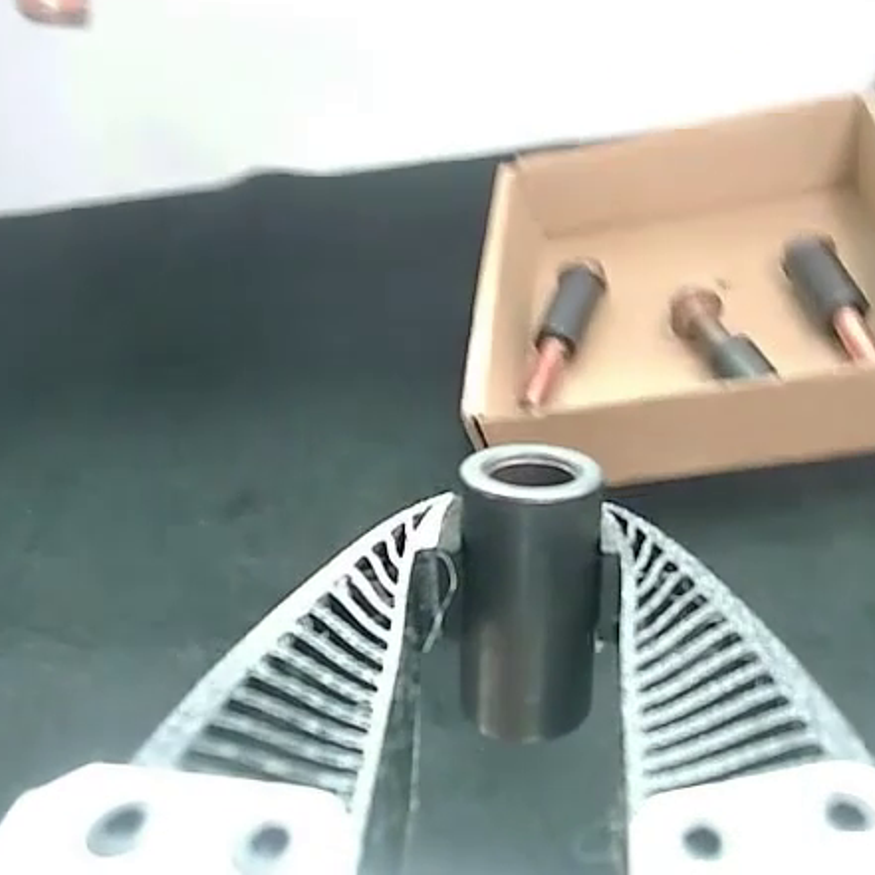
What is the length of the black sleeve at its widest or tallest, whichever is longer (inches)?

1.7

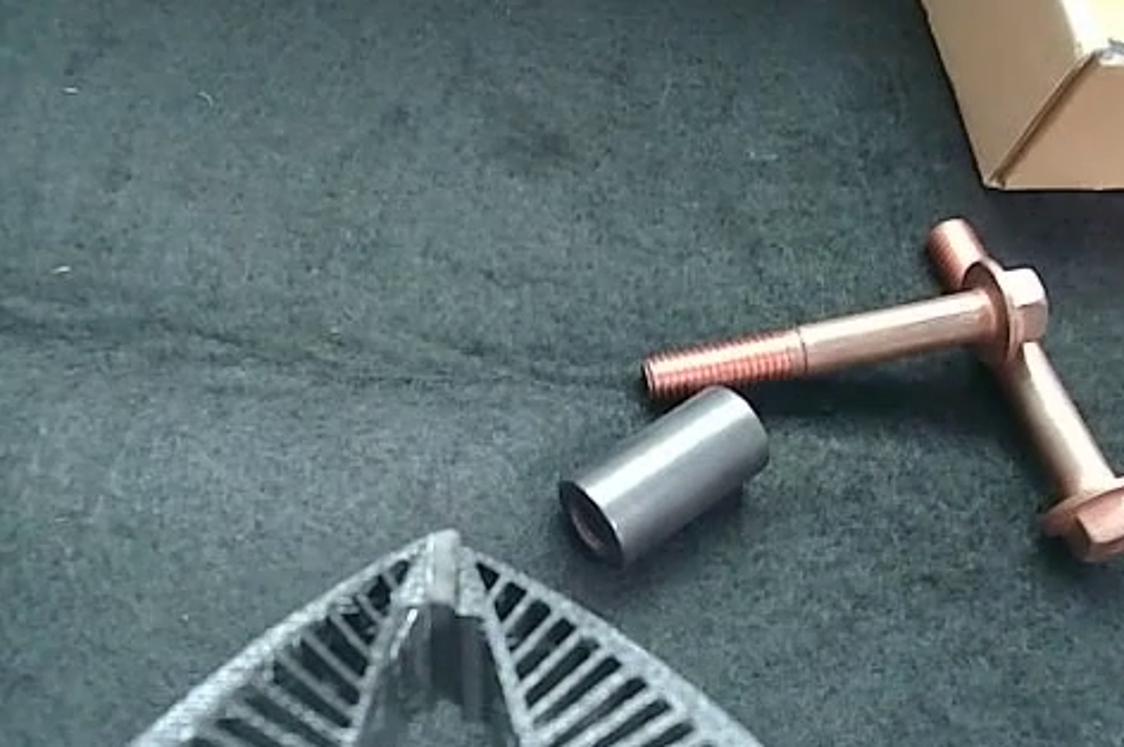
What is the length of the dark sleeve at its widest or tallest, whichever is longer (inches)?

1.4

